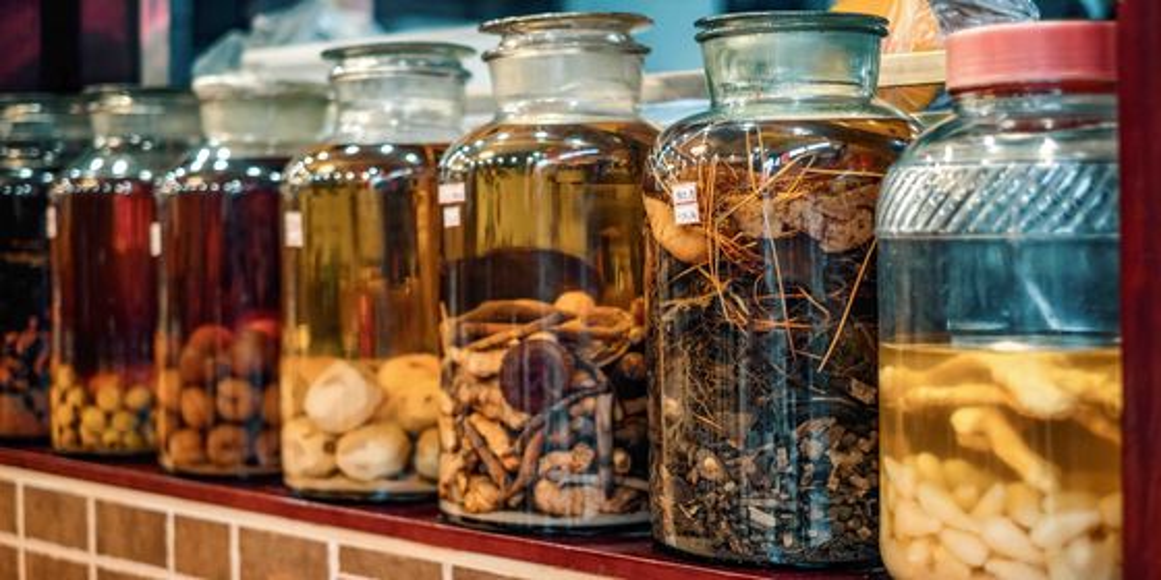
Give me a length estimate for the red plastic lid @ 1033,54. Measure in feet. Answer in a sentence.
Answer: It's about 0.4 feet long.
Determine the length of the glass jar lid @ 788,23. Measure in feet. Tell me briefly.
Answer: 0.5 feet.
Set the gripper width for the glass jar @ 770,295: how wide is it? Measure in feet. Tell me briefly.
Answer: Probably around 0.5 feet.
